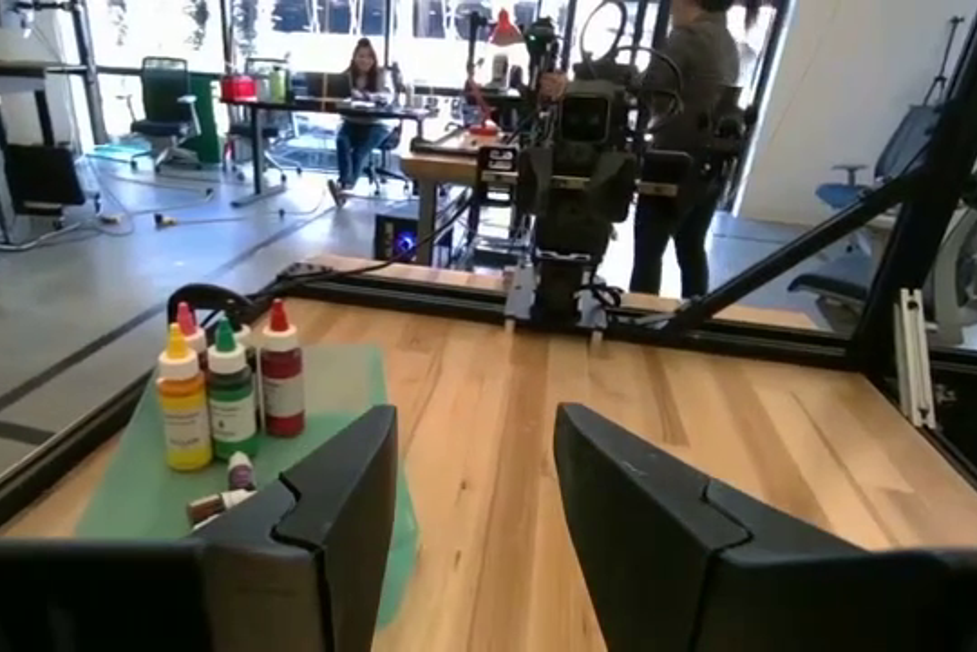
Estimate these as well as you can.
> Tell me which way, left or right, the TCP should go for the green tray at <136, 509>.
Left
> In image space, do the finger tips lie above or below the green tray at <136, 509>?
Above
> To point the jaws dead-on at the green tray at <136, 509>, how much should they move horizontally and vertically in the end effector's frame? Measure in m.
Left by 0.216 m, down by 0.203 m
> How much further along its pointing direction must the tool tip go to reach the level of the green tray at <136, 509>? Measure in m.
0.247 m
